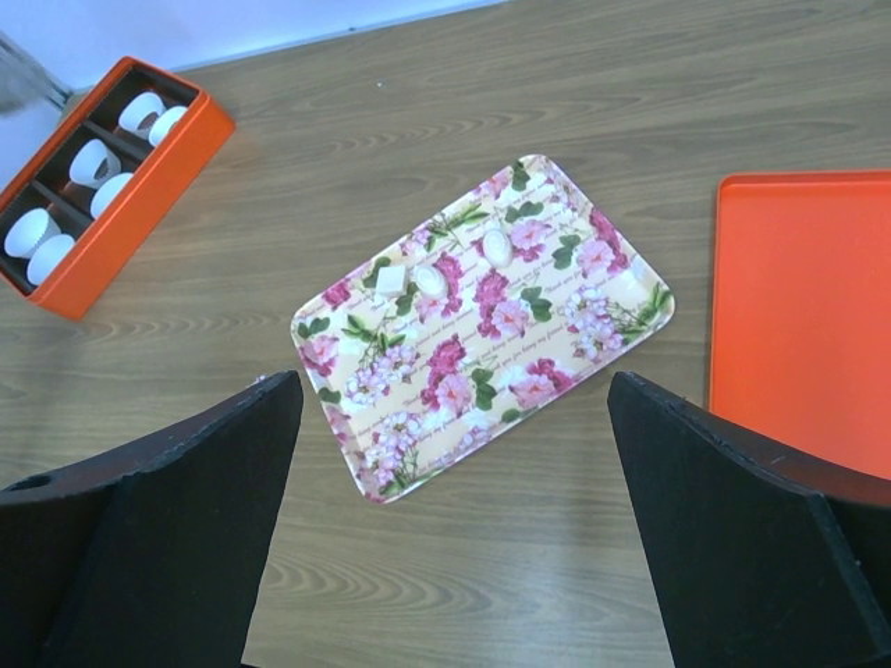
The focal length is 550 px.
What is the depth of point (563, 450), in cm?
42.2
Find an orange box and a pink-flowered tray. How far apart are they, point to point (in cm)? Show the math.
Orange box: at (106, 240), depth ≈ 62.8 cm
Pink-flowered tray: at (419, 376), depth ≈ 47.7 cm
Gap in the image plane ≈ 40.3 cm
Depth gap = 62.8 - 47.7 = 15.1 cm
Total distance = √(gap in the image plane² + depth gap²) = √(40.3² + 15.1²) = 43.0 cm
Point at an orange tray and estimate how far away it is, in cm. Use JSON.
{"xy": [802, 240], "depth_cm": 42.1}
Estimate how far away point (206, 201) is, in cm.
65.6
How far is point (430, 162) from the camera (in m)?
0.57
